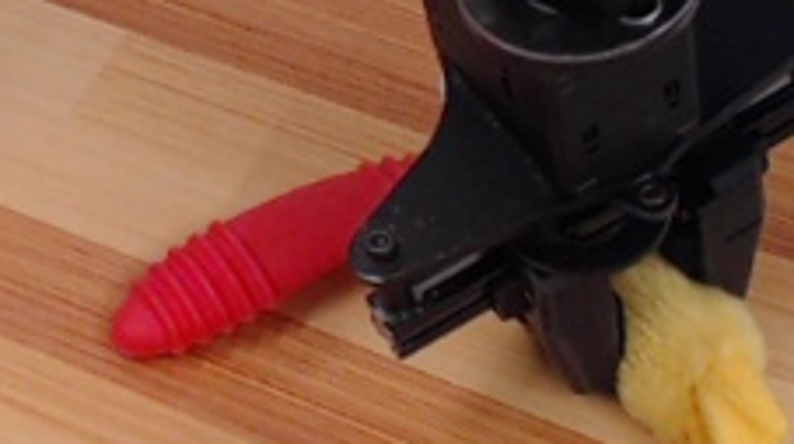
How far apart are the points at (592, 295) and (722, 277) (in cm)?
3.5
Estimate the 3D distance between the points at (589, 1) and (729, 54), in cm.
6.1
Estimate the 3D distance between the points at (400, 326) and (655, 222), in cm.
6.9
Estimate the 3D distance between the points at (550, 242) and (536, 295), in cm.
1.0
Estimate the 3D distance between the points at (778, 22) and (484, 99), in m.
0.054
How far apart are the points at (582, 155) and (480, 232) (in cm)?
2.3
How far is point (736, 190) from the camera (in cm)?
38.8
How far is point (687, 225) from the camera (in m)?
0.406
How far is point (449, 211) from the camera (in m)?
0.376
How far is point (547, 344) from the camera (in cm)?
39.3
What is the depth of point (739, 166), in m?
0.386
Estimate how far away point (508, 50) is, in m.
0.342
